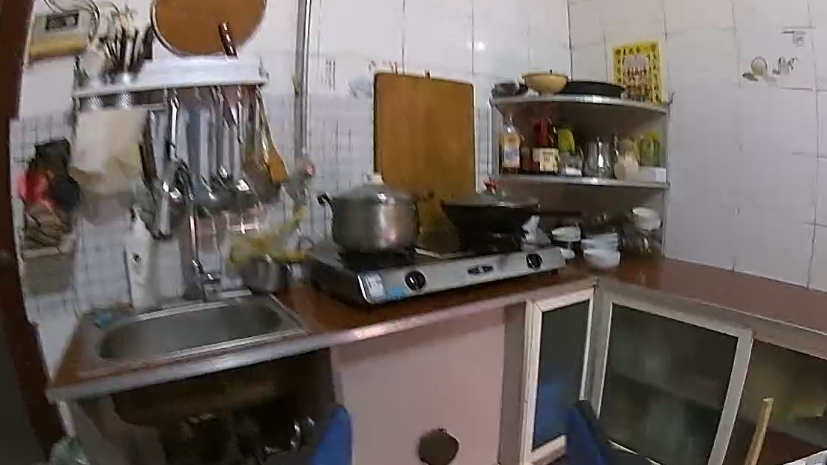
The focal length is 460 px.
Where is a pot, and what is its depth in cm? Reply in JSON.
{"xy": [374, 218], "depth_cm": 117.1}
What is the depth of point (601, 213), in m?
2.007
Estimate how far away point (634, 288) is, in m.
1.365
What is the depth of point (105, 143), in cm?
87.0
